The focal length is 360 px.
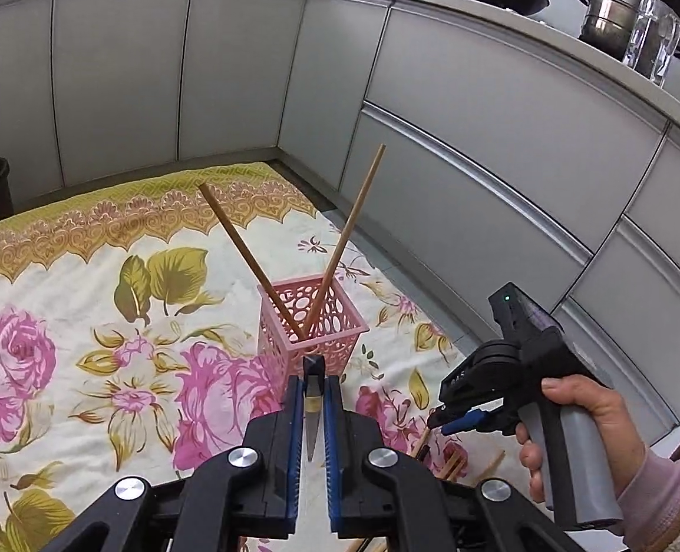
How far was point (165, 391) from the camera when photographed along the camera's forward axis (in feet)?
1.05

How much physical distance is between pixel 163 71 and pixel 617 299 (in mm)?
1302

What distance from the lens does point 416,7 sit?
0.72 meters

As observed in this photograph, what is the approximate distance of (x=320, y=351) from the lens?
0.31 m

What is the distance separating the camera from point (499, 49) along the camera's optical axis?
0.62 m

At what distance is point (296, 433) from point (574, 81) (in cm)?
77.7

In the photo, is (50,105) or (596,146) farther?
(50,105)

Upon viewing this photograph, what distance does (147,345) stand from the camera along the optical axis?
1.150ft

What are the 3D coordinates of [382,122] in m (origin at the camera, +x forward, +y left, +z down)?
(0.944, -0.123, -0.428)

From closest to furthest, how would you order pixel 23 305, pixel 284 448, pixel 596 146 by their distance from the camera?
pixel 284 448, pixel 23 305, pixel 596 146

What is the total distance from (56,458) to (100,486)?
0.178 feet

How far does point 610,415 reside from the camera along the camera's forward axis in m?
0.17

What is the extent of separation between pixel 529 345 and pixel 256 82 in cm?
121.1

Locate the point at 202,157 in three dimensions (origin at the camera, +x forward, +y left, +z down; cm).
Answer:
(118.9, 48.2, -43.2)

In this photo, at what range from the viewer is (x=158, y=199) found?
0.54 meters

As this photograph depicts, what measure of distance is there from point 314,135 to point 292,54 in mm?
324

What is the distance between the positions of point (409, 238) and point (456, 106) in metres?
0.39

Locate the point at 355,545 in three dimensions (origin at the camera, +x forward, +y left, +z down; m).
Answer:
(0.253, -0.018, 0.233)

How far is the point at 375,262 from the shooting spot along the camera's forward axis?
1.09 m

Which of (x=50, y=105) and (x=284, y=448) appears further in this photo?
(x=50, y=105)

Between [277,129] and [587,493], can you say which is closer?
[587,493]

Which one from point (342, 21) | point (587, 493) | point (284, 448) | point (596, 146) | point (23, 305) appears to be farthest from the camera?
point (342, 21)

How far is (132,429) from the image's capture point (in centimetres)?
27.9
